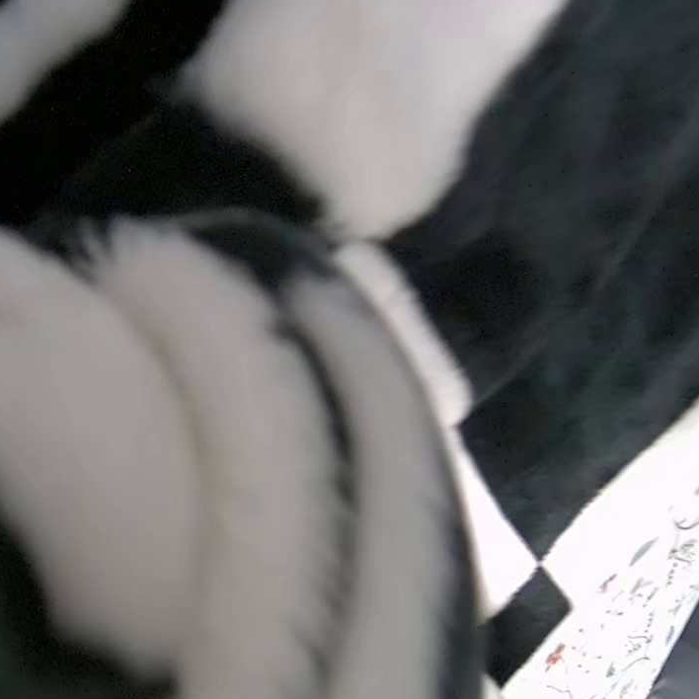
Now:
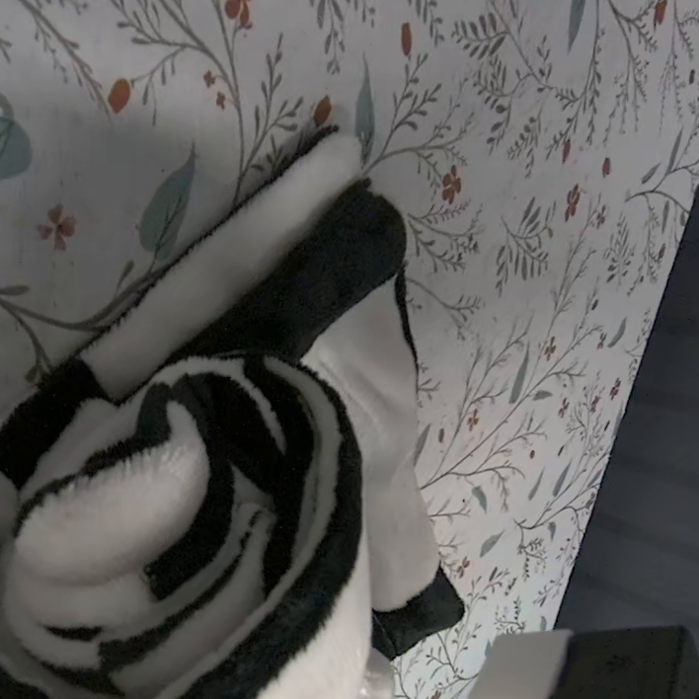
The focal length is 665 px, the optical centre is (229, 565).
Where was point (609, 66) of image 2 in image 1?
out of view
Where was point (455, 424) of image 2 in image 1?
hidden
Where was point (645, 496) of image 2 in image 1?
out of view
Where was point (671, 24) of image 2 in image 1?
out of view
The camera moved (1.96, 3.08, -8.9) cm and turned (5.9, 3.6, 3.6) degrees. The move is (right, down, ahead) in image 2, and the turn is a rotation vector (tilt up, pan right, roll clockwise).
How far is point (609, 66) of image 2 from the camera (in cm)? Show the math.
Match in image 1: out of view, so can't triangulate
Estimated depth ~ 34.2 cm
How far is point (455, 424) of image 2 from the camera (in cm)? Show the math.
Match in image 1: hidden, so can't triangulate
Estimated depth ~ 36.5 cm
